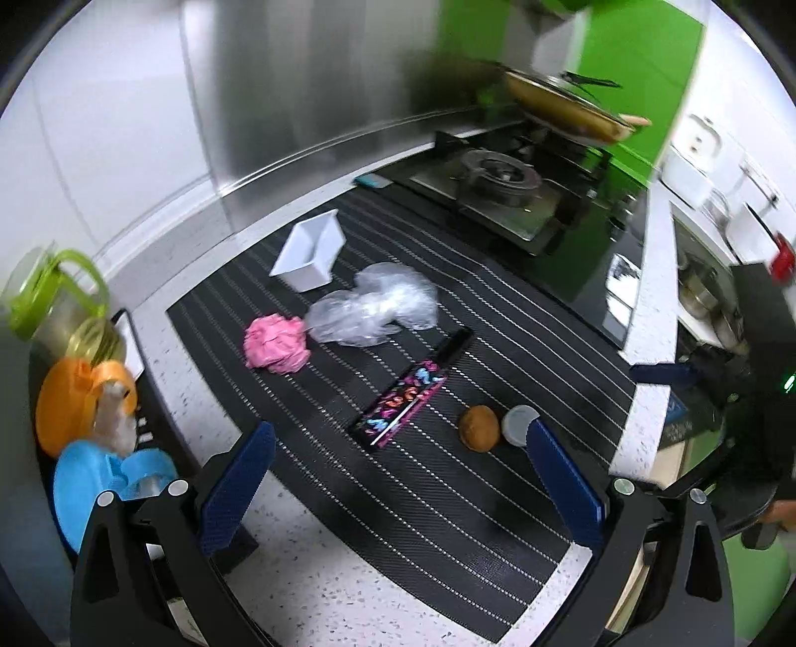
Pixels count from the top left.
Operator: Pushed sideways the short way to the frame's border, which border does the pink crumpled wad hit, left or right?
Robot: left
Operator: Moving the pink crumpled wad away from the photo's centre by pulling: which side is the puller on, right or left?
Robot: left
